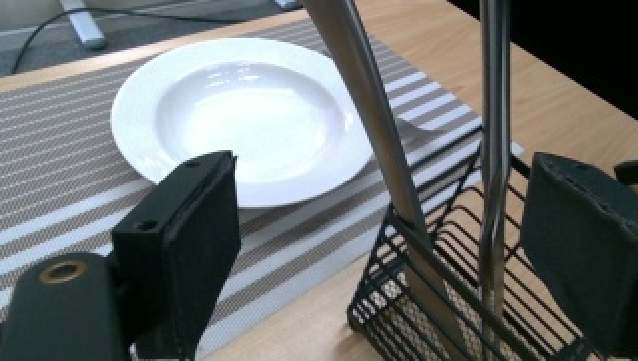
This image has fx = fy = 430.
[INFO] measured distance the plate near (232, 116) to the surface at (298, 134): 61 millimeters
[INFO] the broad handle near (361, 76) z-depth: 145 millimeters
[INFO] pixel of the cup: Not visible
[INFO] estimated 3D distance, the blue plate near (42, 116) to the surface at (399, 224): Not in the image
